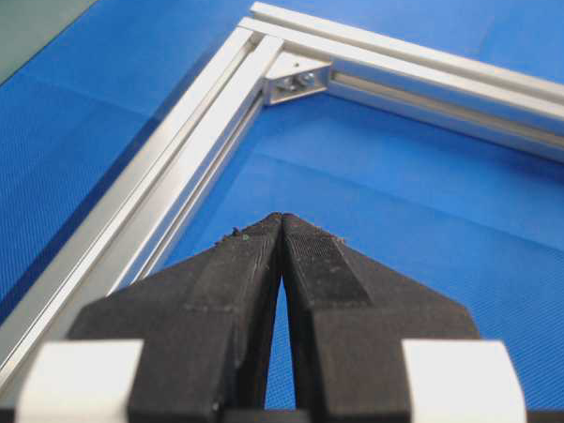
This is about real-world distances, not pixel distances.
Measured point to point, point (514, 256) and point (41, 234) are 0.220 metres apart.
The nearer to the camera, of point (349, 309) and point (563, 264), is point (349, 309).
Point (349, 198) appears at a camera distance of 0.299 metres.
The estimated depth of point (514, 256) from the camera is 0.284 metres.
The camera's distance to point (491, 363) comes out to 0.066 metres.
